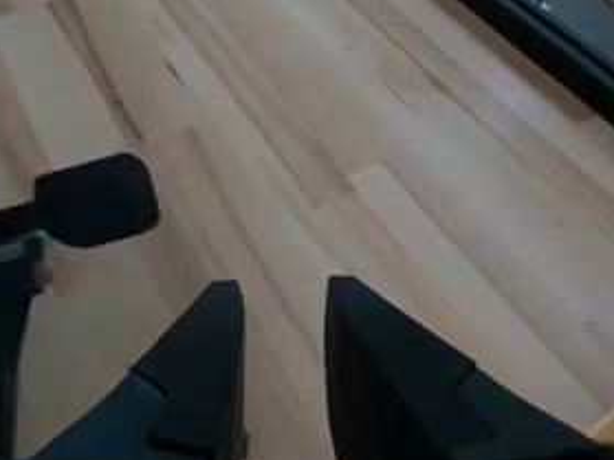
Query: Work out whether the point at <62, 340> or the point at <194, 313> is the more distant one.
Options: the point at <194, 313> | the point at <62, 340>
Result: the point at <62, 340>
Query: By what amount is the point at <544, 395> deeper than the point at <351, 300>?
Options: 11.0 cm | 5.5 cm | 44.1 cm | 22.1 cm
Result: 22.1 cm
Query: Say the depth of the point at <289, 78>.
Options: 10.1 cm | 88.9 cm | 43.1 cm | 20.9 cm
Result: 43.1 cm
